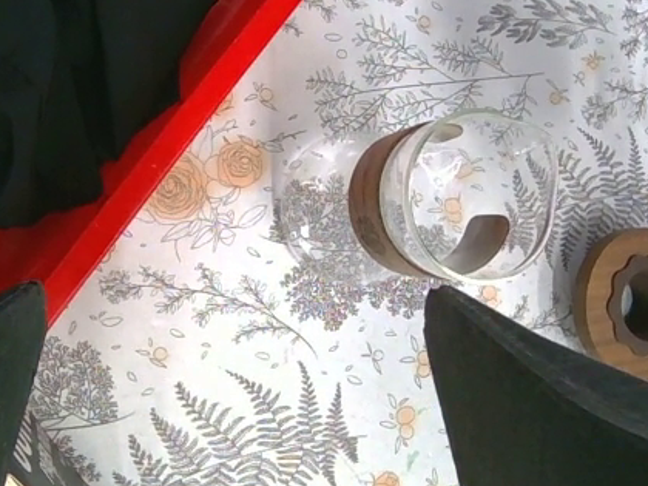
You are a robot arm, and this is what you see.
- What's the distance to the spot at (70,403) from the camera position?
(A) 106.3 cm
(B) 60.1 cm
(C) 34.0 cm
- C
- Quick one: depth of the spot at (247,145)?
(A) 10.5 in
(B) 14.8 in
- B
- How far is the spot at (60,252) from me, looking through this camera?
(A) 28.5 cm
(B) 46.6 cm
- A
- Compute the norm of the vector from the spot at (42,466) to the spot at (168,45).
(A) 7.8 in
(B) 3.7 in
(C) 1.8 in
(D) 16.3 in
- A
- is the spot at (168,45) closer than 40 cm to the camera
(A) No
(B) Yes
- B
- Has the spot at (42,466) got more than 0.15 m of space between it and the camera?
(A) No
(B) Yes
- B
